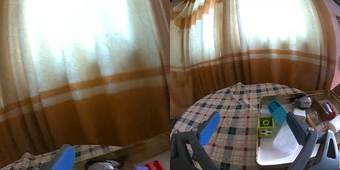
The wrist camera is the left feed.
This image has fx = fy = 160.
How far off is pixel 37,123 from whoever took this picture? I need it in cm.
About 74.5 centimetres.
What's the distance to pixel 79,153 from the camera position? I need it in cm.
About 41.3 centimetres.
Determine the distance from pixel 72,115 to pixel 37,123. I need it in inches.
About 8.1 inches.
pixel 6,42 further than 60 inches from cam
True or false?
False.
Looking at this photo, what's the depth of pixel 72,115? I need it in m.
About 0.676 metres.
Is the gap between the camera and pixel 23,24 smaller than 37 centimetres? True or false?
False.
